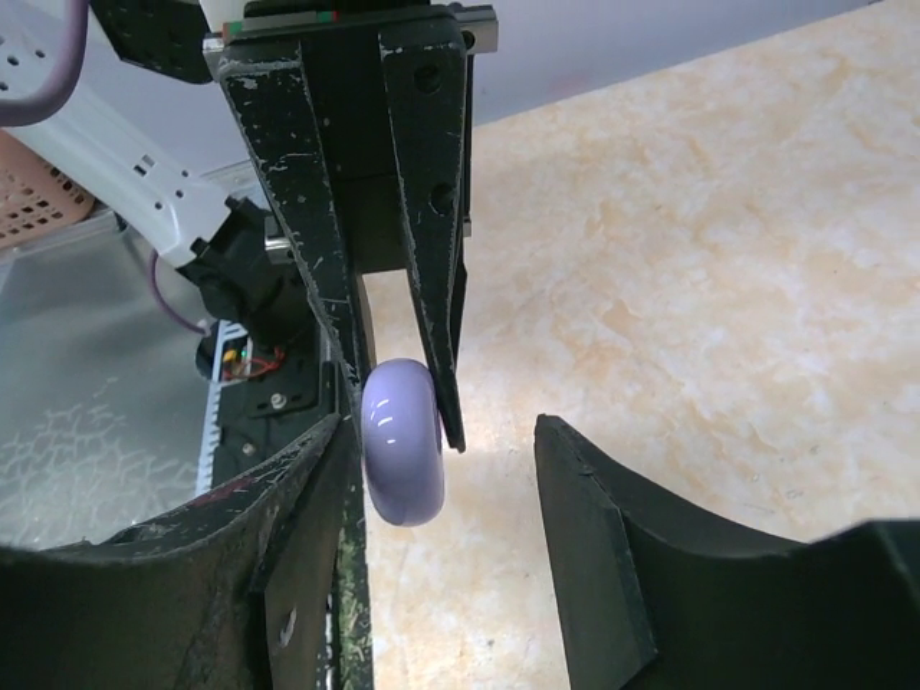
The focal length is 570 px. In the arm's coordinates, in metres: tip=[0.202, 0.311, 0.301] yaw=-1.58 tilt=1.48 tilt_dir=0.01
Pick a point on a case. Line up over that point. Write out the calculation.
Case: pixel (403, 439)
Going straight down, the gripper lands at: (454, 442)
Error right in the picture ~ -0.010 m
Error up in the picture ~ -0.004 m
Picture right, in the arm's axes = (cos(yaw), sin(yaw)) = (cos(-1.58), sin(-1.58)) = (-0.009, -1.000)
Picture up, in the arm's axes = (-sin(yaw), cos(yaw)) = (1.000, -0.009)
Move = error right * picture right + error up * picture up = -0.010 * (-0.009, -1.000) + (-0.004) * (1.000, -0.009) = (-0.004, 0.010) m
New position = tip + move = (0.202, 0.311) + (-0.004, 0.010) = (0.198, 0.321) m
Distance to move = sqrt((-0.004)**2 + 0.010**2) = 0.011 m
Lined up already (within 0.02 m)? 0.011 < 0.02, so yes
